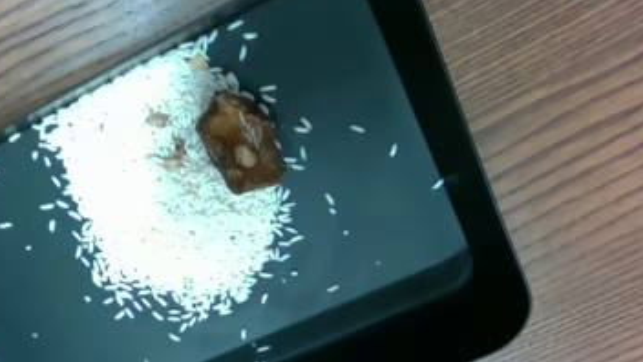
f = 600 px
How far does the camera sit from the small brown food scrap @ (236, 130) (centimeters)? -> I'd estimate 24 cm.
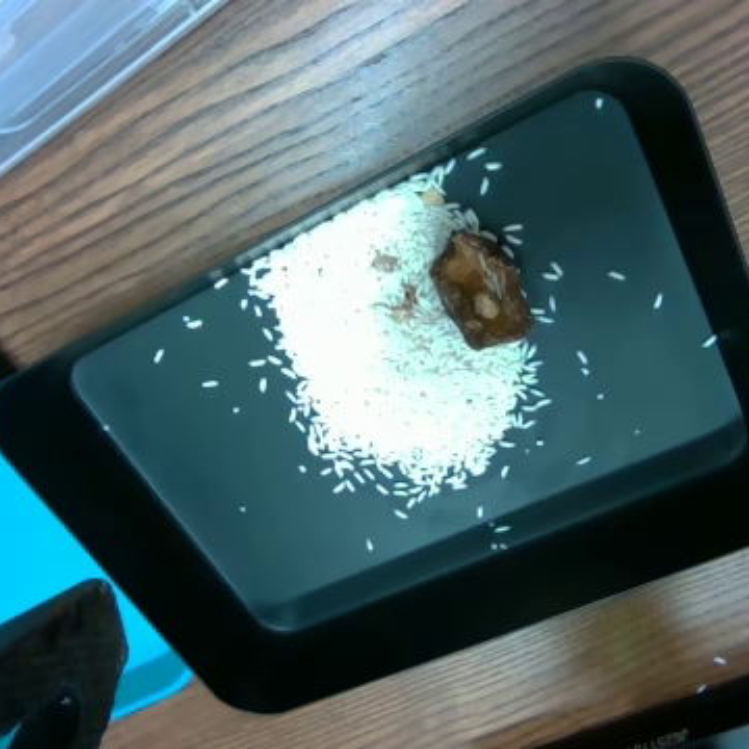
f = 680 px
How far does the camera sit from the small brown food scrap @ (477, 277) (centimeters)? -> I'd estimate 24 cm.
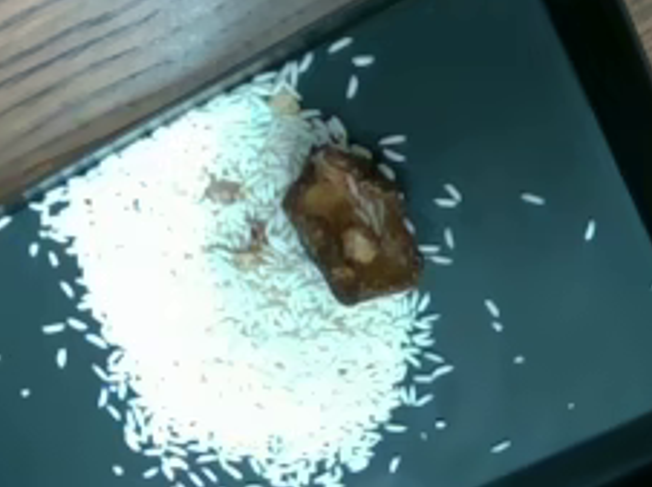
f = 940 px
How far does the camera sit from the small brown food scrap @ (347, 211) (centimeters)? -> I'd estimate 25 cm.
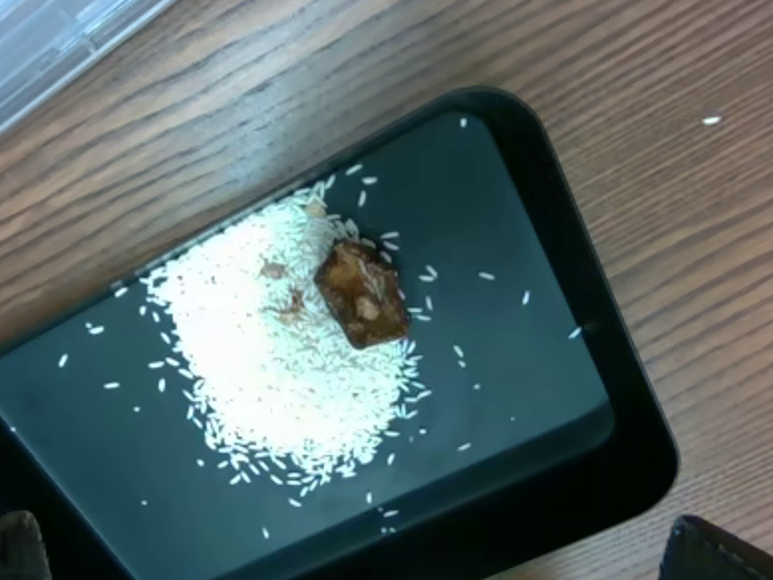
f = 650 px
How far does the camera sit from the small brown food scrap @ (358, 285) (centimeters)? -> I'd estimate 25 cm.
